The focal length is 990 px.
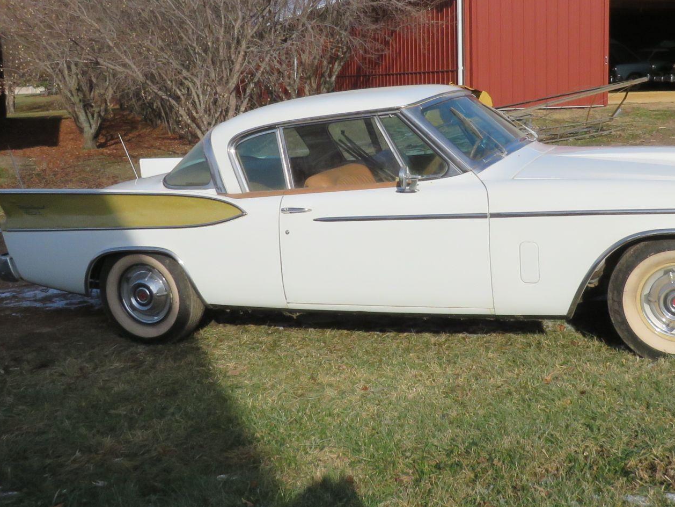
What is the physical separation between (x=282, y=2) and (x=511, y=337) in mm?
10484

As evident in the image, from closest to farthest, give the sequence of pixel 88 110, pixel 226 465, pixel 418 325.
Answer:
1. pixel 226 465
2. pixel 418 325
3. pixel 88 110

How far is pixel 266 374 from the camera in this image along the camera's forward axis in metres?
5.36

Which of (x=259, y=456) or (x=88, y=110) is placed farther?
(x=88, y=110)

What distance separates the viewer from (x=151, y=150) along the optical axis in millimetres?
18476

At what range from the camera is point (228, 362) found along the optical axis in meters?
5.63

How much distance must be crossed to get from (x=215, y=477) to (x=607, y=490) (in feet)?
5.08

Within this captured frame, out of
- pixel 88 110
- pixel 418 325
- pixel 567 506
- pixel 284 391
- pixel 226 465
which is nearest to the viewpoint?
pixel 567 506

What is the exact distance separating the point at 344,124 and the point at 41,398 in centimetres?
218

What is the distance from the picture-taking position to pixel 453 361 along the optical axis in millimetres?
5293

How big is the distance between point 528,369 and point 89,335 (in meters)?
2.86

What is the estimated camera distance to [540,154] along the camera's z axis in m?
5.78

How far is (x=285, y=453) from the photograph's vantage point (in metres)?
4.25

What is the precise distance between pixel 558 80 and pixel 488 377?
1642cm

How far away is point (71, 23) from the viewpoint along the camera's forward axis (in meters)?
16.1

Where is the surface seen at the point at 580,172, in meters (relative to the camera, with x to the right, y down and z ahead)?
(1.29, -0.43, 5.18)

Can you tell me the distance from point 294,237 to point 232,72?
9.76 meters

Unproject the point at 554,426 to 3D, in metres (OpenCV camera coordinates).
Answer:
(0.92, 0.73, 4.20)

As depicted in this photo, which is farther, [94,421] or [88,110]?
[88,110]

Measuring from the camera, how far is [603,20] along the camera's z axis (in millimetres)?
20583

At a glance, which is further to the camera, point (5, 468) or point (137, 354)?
point (137, 354)

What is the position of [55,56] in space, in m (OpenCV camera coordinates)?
(-5.22, -3.65, 18.32)

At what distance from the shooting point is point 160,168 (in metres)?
6.90
